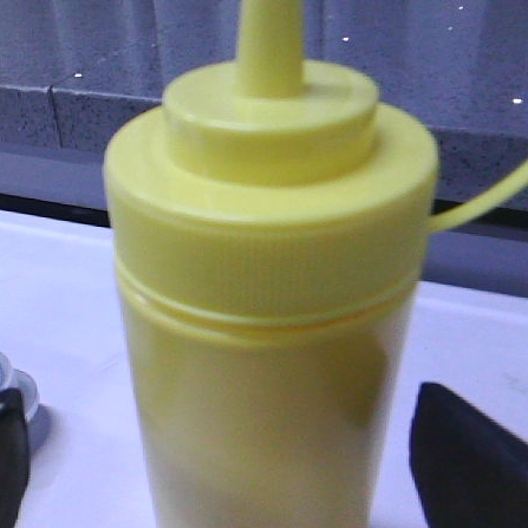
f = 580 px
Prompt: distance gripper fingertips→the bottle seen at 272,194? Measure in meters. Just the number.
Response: 0.052

